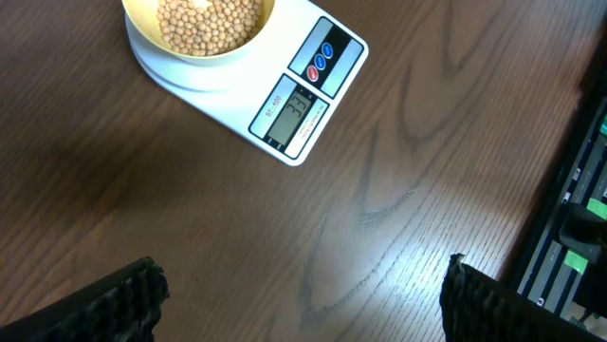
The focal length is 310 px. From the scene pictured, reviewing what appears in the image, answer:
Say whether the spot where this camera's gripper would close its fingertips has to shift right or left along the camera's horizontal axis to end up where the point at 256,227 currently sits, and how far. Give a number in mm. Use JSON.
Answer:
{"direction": "left", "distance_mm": 48}

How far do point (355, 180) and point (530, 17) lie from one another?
11.47 inches

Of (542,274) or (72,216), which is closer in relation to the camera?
(72,216)

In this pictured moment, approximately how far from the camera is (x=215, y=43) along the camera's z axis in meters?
0.27

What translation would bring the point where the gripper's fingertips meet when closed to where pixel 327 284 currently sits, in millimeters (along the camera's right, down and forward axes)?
(23, 80, 214)

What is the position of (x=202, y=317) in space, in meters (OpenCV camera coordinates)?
(-0.100, 0.141, 0.294)

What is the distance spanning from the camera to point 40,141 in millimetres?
293

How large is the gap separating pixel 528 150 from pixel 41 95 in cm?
51.5

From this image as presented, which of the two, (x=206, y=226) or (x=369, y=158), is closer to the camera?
(x=206, y=226)

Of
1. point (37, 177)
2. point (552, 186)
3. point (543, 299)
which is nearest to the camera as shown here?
point (37, 177)

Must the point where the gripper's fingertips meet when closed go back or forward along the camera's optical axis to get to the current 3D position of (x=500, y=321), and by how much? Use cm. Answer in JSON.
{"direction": "back", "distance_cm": 2.1}

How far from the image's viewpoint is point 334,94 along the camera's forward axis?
312mm

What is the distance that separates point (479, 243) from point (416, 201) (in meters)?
0.08

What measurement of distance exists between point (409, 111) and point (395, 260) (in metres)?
0.16

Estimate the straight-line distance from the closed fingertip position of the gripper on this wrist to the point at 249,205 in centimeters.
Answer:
22.0

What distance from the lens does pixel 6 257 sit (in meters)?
0.28

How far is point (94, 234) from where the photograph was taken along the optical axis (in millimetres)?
291

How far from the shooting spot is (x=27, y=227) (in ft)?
0.94

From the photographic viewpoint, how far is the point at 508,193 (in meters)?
0.34

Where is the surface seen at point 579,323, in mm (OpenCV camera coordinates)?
(278, 155, 312)

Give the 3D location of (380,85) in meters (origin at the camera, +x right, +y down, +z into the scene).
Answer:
(0.081, -0.092, 0.334)

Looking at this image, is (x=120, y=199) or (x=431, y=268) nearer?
(x=120, y=199)

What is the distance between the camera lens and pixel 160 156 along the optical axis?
0.997 ft

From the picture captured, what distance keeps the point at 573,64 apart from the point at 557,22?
0.176ft

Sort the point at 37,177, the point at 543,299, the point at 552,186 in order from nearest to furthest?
the point at 37,177, the point at 543,299, the point at 552,186

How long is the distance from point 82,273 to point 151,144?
0.445 feet

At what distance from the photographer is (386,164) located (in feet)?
1.07
